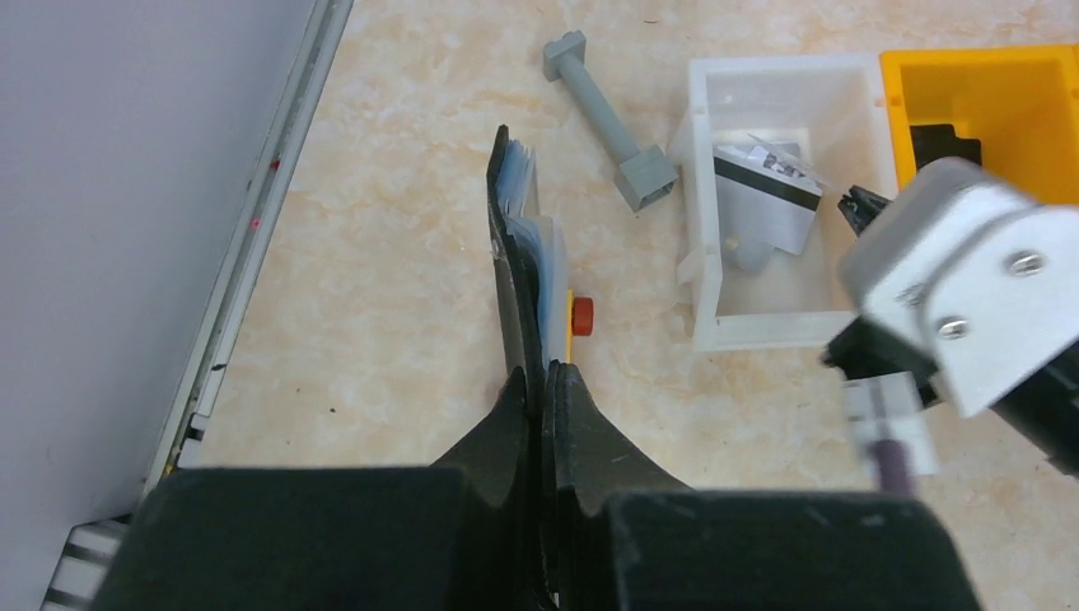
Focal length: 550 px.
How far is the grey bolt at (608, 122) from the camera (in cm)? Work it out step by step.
Real size ≈ 13.8 cm
Edges: (555, 41), (659, 198)
Size in pixels = √((659 − 555)² + (198 − 41)²) = 188 px
Depth = focal length × real size ÷ size in pixels = 550 × 13.8 ÷ 188 = 40.4 cm
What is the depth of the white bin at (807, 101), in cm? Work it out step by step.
Real size ≈ 18.3 cm
Edges: (777, 57), (791, 347)
Size in pixels = √((791 − 777)² + (347 − 57)²) = 290 px
Depth = focal length × real size ÷ size in pixels = 550 × 18.3 ÷ 290 = 34.7 cm
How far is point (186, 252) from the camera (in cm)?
40.1
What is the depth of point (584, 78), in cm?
40.0
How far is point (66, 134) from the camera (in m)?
0.29
